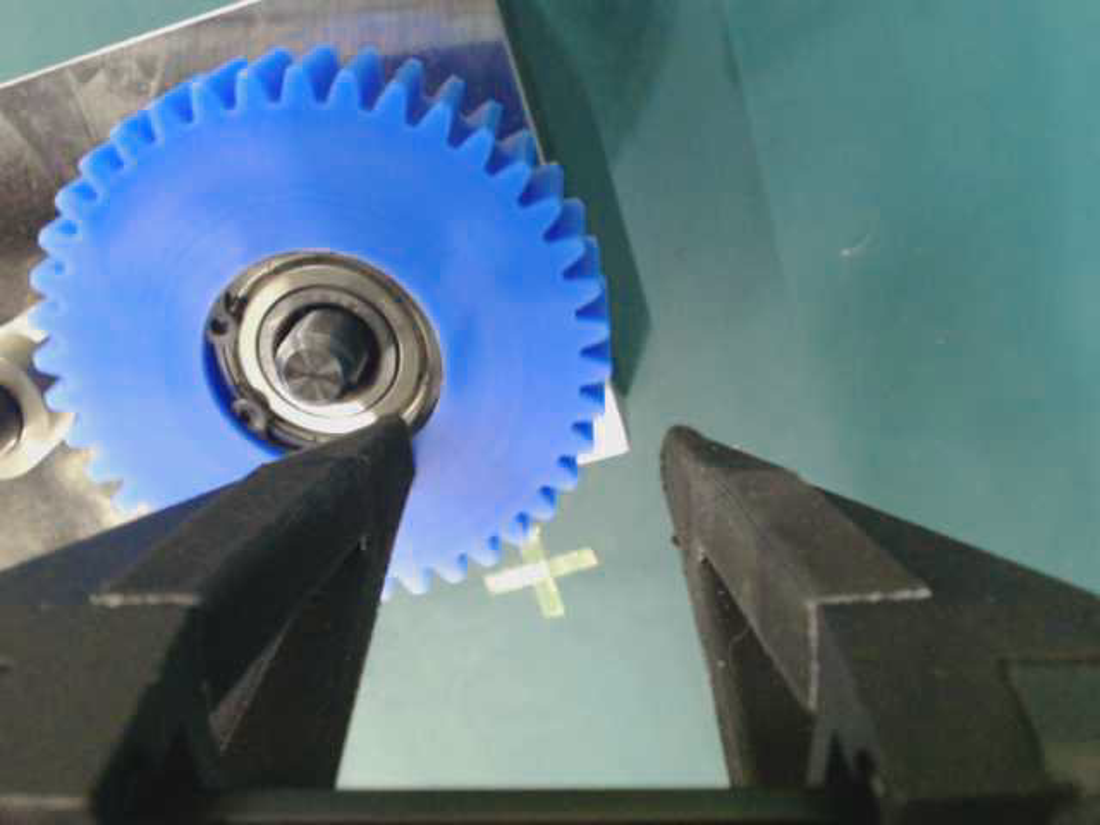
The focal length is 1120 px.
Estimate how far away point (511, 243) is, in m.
0.159
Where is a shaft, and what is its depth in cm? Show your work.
Pixel: (323, 368)
Endpoints: (289, 390), (358, 321)
Size in pixels = √((358 - 289)² + (390 - 321)²) = 98 px
Real size ≈ 1.4 cm
Distance = focal length · real size / size in pixels = 1120 · 1.4 / 98 = 16.0 cm
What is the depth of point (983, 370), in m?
0.236
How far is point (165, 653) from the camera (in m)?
0.085
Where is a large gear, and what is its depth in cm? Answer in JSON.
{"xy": [329, 329], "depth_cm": 16.1}
